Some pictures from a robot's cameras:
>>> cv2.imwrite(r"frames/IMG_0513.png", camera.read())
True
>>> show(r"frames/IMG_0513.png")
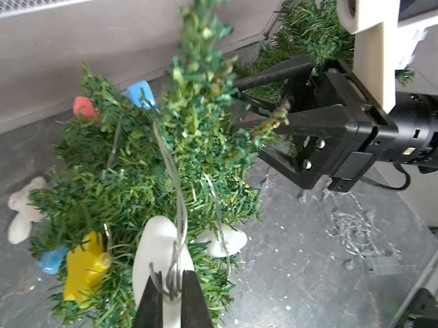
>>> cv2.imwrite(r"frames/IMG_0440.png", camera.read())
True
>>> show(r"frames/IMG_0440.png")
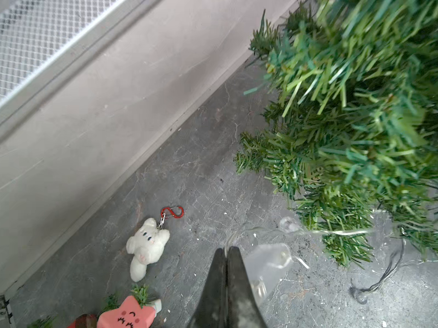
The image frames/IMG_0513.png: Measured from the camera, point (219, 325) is 41.5cm away.
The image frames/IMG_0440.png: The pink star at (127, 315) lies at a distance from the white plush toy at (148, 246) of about 14.3cm.
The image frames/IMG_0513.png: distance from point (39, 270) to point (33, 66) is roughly 33.5cm
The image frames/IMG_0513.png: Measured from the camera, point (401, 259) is 65.9cm away.
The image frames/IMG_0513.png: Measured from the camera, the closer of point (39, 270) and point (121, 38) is point (39, 270).
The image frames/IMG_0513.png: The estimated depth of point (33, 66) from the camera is 36.1cm.
